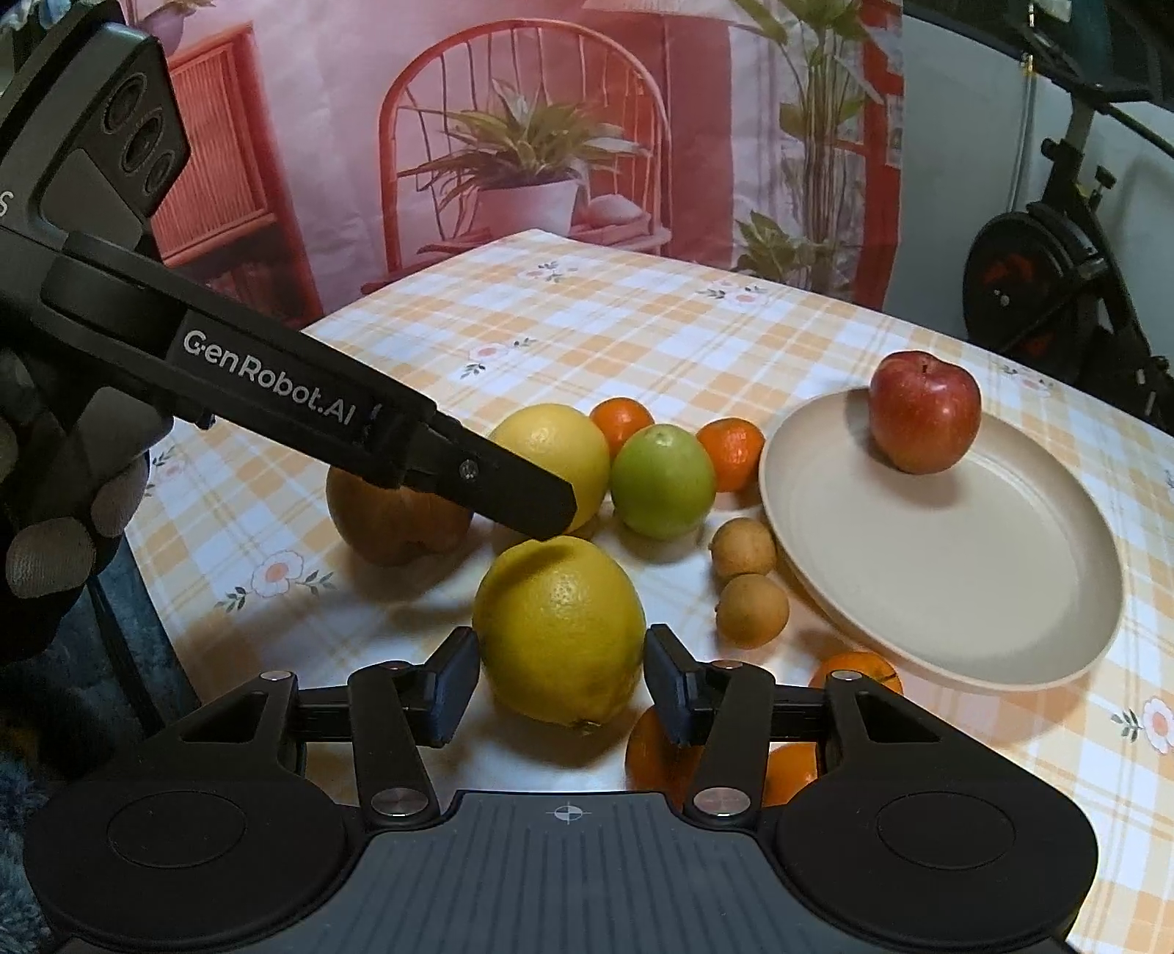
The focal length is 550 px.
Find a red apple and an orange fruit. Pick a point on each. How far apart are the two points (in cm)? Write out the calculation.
Red apple: at (923, 402), depth ≈ 21.0 cm
Orange fruit: at (731, 442), depth ≈ 24.0 cm
Gap in the image plane ≈ 9.2 cm
Depth gap = 24.0 - 21.0 = 3.0 cm
Total distance = √(gap in the image plane² + depth gap²) = √(9.2² + 3.0²) = 9.7 cm
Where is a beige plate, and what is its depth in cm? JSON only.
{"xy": [984, 571], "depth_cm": 19.5}
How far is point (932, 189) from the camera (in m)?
0.985
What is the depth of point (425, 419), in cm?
9.6
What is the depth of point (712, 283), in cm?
46.5
